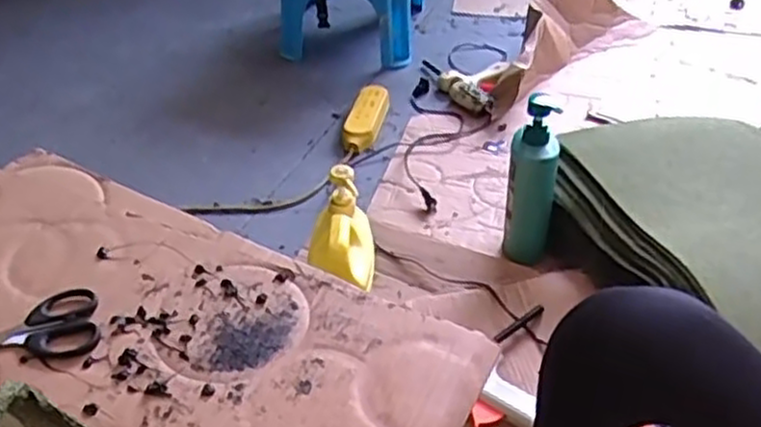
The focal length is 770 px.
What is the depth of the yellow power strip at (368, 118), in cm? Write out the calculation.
Endpoints: (381, 85), (353, 152)
True size ≈ 13.6 cm
Size in pixels = √((381 - 353)² + (152 - 85)²) = 73 px
Distance from the camera = focal length × true size / size in pixels = 770 × 13.6 / 73 = 143.5 cm
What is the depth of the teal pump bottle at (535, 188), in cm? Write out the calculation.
Endpoints: (540, 92), (524, 264)
True size ≈ 24.6 cm
Size in pixels = √((540 - 524)² + (264 - 92)²) = 173 px
Distance from the camera = focal length × true size / size in pixels = 770 × 24.6 / 173 = 109.5 cm
